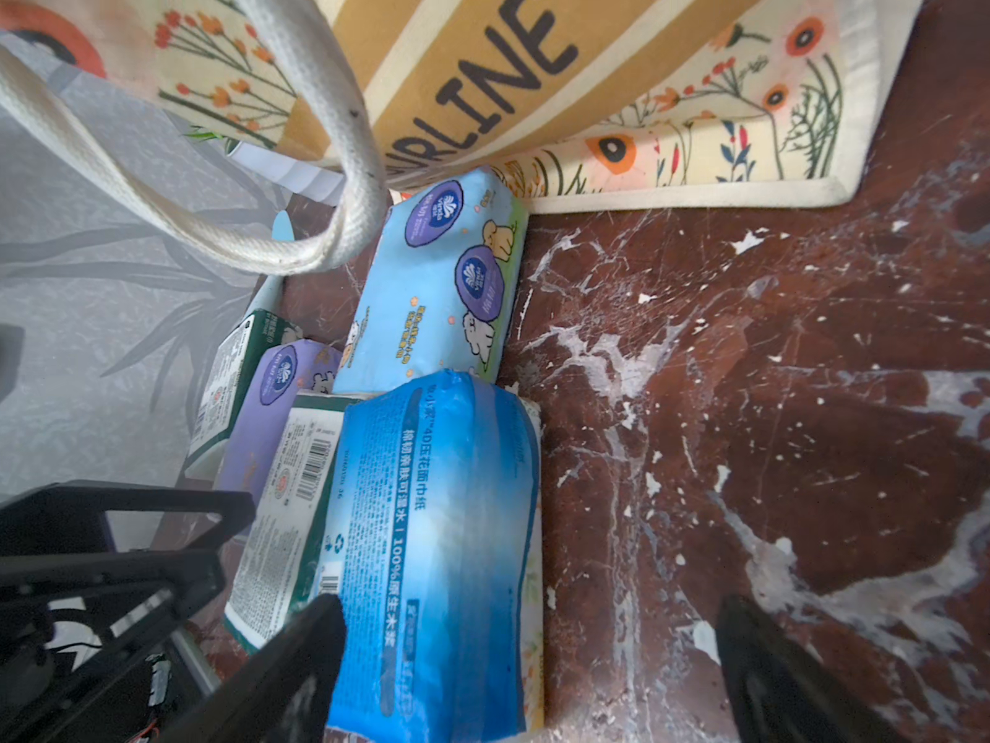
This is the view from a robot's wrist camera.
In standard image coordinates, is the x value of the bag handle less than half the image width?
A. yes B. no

A.

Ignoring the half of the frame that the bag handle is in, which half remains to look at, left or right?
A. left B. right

B.

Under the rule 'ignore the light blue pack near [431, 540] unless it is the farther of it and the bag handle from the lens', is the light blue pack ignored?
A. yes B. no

B.

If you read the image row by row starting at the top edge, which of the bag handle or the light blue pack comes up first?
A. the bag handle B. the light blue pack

A.

